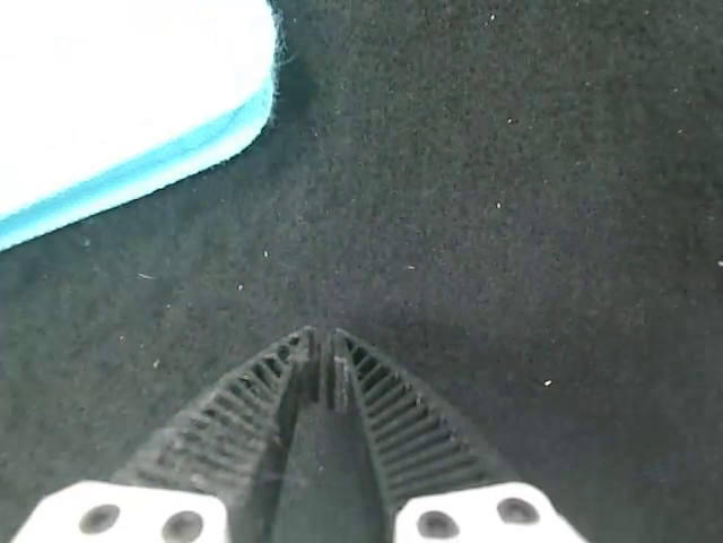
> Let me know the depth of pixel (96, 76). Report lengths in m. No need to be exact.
That's 0.15 metres.
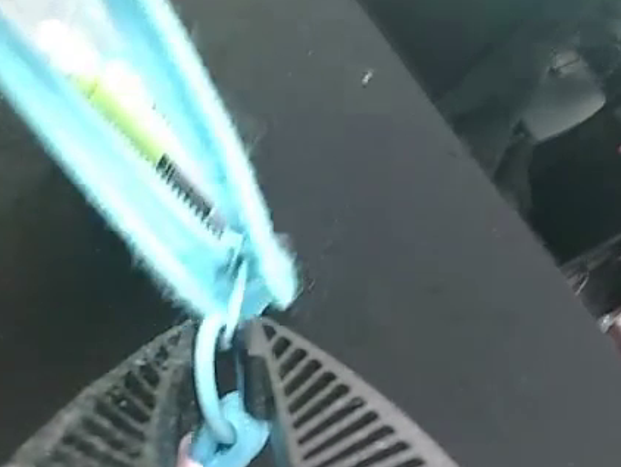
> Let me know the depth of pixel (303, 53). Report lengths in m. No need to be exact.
That's 0.45 metres.
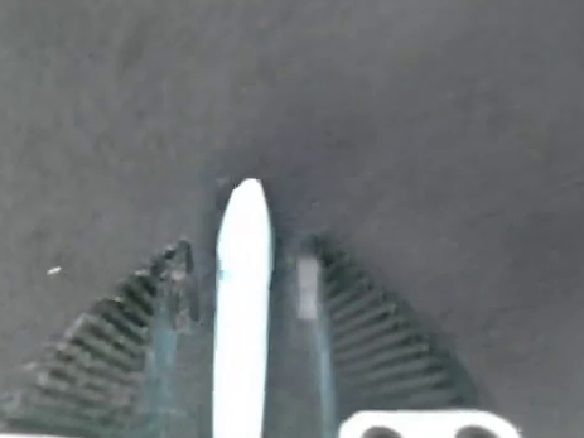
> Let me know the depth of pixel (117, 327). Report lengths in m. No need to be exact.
That's 0.10 metres.
